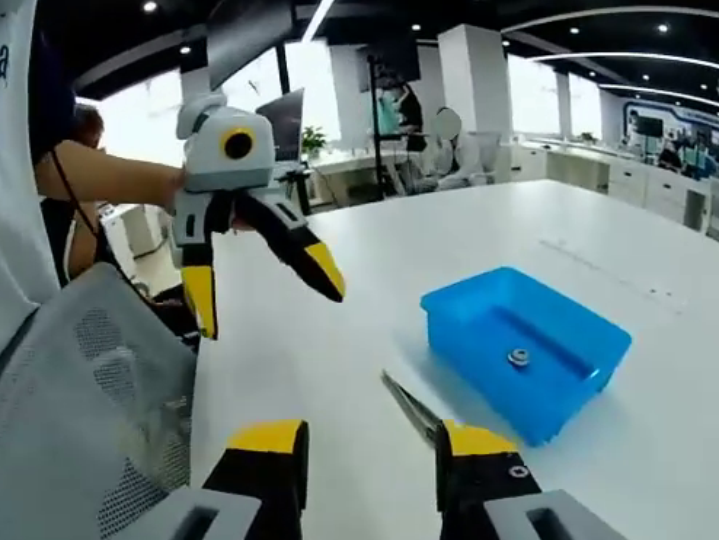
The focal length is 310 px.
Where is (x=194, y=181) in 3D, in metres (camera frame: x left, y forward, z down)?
(0.131, 0.212, -0.071)

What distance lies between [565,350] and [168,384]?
1.372 ft

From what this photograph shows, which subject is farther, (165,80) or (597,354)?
(165,80)

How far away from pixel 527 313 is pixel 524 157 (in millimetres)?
3311

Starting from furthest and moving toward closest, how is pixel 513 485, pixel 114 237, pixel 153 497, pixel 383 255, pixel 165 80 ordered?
pixel 165 80 > pixel 114 237 > pixel 383 255 > pixel 153 497 > pixel 513 485

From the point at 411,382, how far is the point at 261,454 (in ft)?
0.66

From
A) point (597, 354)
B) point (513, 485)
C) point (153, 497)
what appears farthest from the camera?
point (597, 354)

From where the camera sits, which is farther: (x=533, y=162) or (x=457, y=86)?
(x=457, y=86)

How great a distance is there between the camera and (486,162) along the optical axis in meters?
2.35

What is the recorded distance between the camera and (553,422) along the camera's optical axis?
0.15 m

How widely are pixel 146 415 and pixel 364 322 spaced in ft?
0.86

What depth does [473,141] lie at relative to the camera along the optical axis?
227.9cm

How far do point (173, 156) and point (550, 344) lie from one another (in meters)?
4.71

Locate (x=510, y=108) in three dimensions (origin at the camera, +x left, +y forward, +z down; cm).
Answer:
(-217.2, 370.6, -242.6)

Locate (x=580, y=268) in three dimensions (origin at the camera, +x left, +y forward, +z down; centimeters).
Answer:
(-33.9, 38.8, -0.7)

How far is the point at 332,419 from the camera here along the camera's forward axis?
0.748 feet

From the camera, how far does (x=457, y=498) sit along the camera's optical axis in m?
0.06

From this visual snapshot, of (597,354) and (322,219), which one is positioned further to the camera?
(322,219)

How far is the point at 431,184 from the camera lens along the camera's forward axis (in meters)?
2.36

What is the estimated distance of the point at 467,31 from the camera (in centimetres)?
308.6

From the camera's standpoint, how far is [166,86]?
10.371 ft

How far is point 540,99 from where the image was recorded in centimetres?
400.9

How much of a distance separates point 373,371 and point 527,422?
0.15 m
